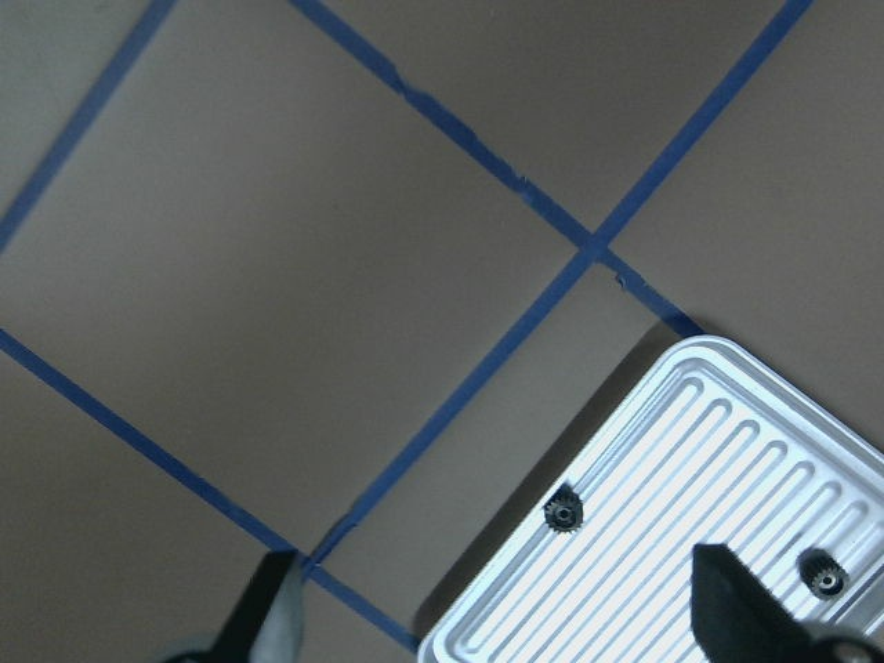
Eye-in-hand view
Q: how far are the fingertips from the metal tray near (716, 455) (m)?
0.232 metres.

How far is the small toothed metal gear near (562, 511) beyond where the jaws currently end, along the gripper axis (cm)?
18.4 centimetres.

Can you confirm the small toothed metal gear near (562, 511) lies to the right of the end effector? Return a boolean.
True

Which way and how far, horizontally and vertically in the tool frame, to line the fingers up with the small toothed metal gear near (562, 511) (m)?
Right by 0.052 metres, down by 0.061 metres.

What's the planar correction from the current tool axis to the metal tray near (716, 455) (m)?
Right by 0.135 metres, down by 0.030 metres.

